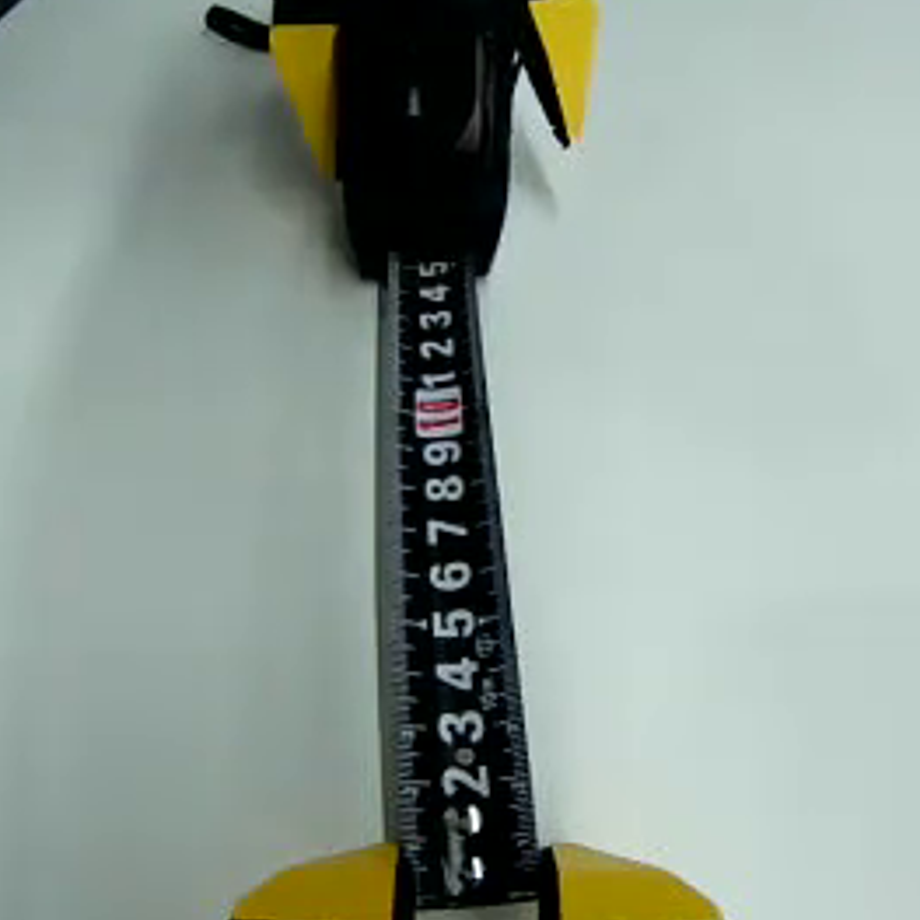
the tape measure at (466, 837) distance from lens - 4 in
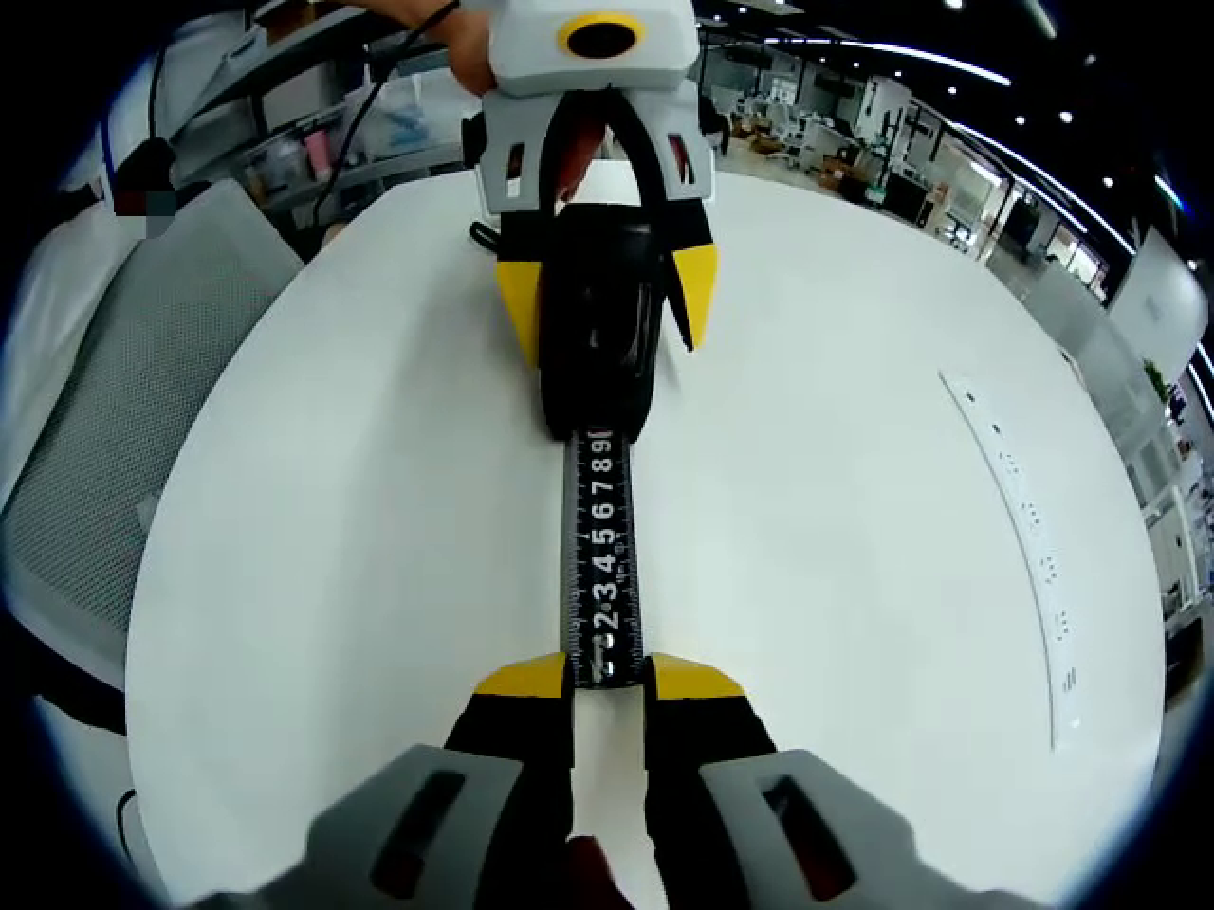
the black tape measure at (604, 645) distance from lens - 5 in
